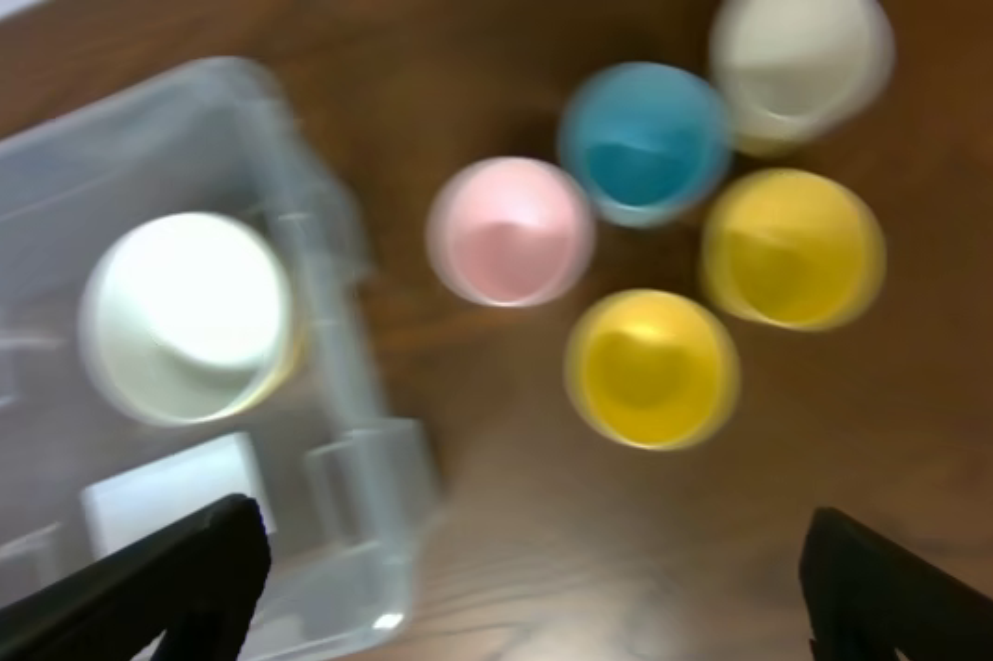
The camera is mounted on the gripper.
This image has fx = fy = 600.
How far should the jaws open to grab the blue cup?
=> Best guess: 8 cm.
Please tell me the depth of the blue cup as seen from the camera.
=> 33 cm.
